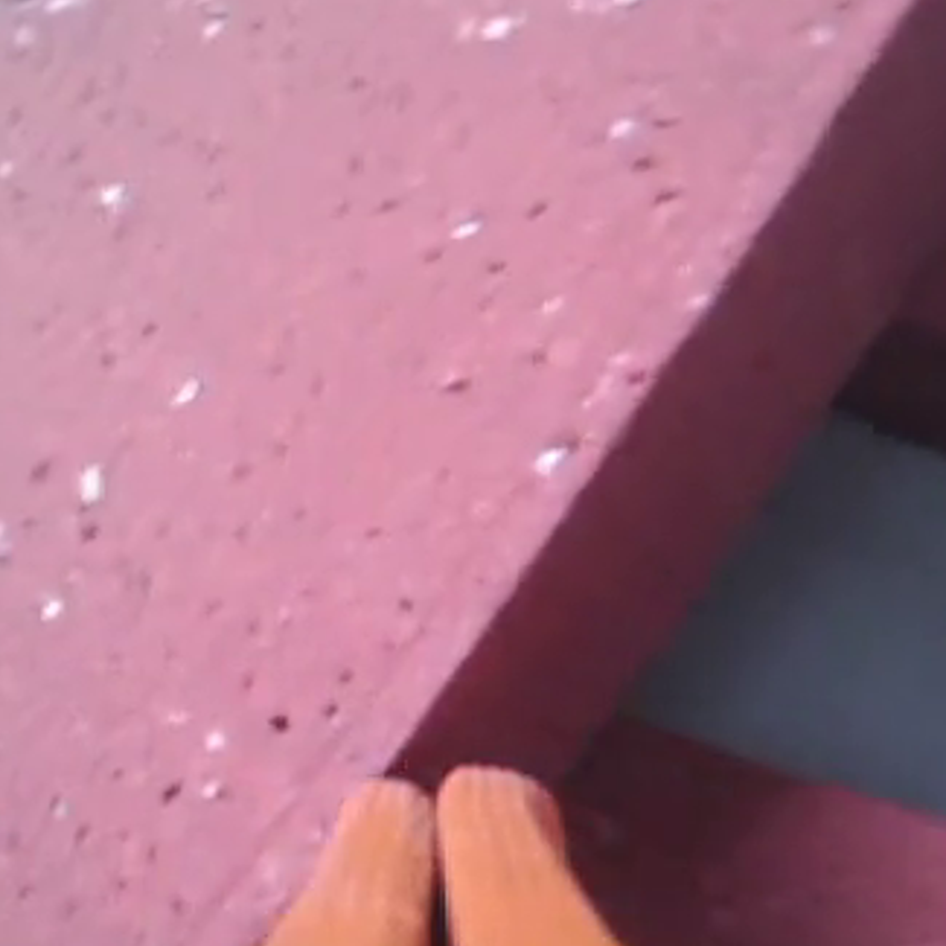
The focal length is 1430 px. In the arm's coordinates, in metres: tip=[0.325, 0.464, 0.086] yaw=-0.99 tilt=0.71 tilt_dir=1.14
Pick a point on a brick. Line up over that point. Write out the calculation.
Brick: pixel (263, 403)
Where the gripper would land: (623, 876)
Gap right in the image ≈ -0.023 m
Gap up in the image ≈ 0.046 m
Image right, in the arm's axes = (cos(yaw), sin(yaw)) = (cos(-0.99), sin(-0.99)) = (0.549, -0.836)
Image up, in the arm's axes = (-sin(yaw), cos(yaw)) = (0.836, 0.549)
Move = gap right × image right + gap up × image up = -0.023 × (0.549, -0.836) + 0.046 × (0.836, 0.549) = (0.026, 0.044) m
Target = tip + move = (0.325, 0.464) + (0.026, 0.044) = (0.351, 0.508) m
Distance to move = √(0.026² + 0.044²) = 0.051 m
Lined up before moving (within 0.02 m)? 0.051 ≥ 0.02, so no
